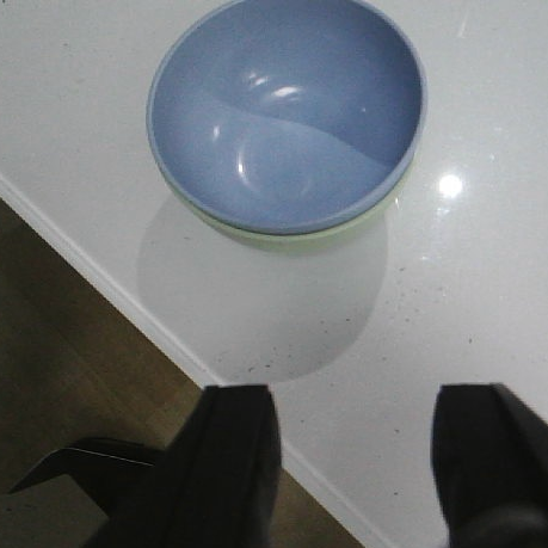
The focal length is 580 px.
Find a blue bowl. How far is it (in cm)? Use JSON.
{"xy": [287, 102], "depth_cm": 34.1}
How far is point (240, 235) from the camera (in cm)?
27.6
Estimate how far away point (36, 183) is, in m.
0.352
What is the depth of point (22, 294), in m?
1.095
